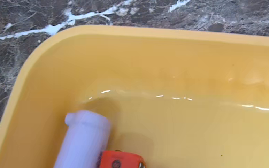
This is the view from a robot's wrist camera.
Q1. Looking at this photo, what's the depth of point column 264, row 76? Round it.
A1. About 8 inches.

Q2. Tell me the distance between the camera and point column 155, row 137. Round it.
A2. The depth is 9 inches.

Q3. Estimate how far from the lens point column 169, row 81 is. Round it.
A3. Roughly 9 inches from the viewpoint.

Q4. How far into the scene is point column 119, row 73, counting from the camera? Round it.
A4. Roughly 10 inches from the viewpoint.

Q5. Out of point column 19, row 166 and point column 23, row 22, which is closer in?
A5. Point column 19, row 166 is closer to the camera.

Q6. What depth does the camera see point column 147, row 2 at? Round it.
A6. Its depth is about 12 inches.

Q7. Checking: how far is point column 19, row 166 from point column 119, row 73? Round it.
A7. approx 5 inches

